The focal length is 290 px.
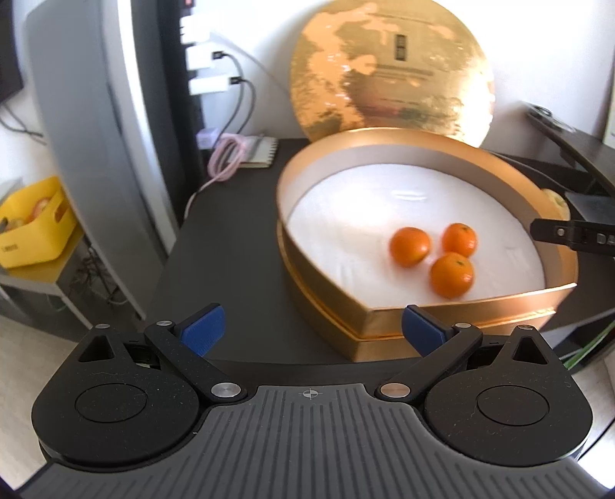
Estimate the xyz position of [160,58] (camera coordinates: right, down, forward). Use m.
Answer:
(-0.246, -0.295, 0.338)

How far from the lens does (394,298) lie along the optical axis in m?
0.274

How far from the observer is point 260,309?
284mm

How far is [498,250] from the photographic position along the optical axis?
322 millimetres

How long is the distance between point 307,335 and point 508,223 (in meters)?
0.334

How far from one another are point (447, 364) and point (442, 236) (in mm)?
268

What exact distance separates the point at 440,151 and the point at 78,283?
1129 mm

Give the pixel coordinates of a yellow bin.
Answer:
(33,227)

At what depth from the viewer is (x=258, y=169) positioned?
1.555 feet

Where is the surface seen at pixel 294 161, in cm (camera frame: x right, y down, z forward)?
(-2.5, -9.8, 33.3)

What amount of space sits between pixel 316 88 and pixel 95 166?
387mm

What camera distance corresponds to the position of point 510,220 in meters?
0.363

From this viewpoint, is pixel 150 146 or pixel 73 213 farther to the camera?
pixel 73 213

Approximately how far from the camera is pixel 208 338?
4.72 inches

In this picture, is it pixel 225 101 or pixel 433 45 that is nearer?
pixel 433 45

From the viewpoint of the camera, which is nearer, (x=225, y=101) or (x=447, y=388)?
(x=447, y=388)

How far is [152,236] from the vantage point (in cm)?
46.8

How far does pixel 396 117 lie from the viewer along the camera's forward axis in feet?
1.418
